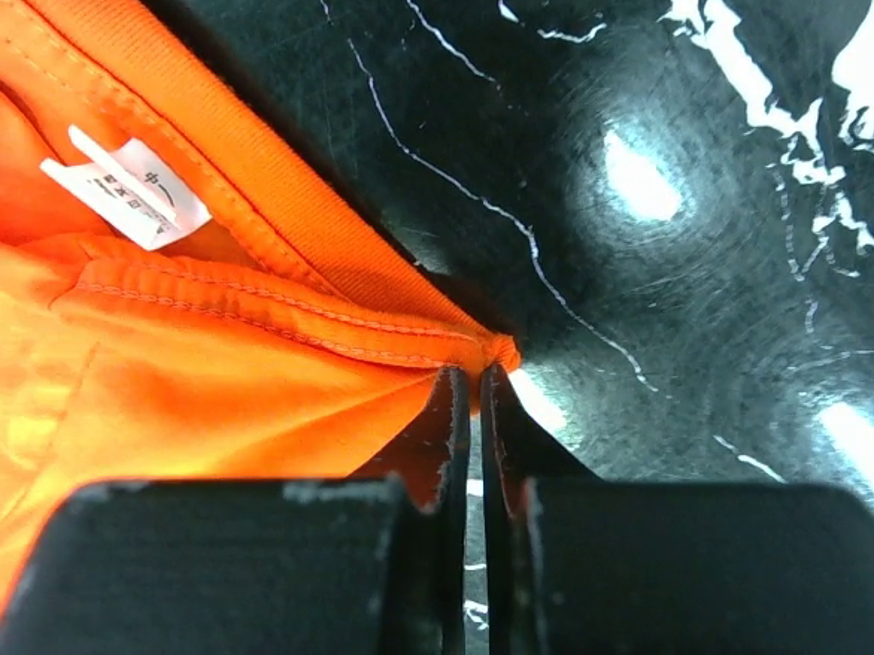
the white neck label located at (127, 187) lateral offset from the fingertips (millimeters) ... 82 to the left
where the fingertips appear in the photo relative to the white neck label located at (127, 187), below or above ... below
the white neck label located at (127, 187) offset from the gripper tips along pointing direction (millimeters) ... 28
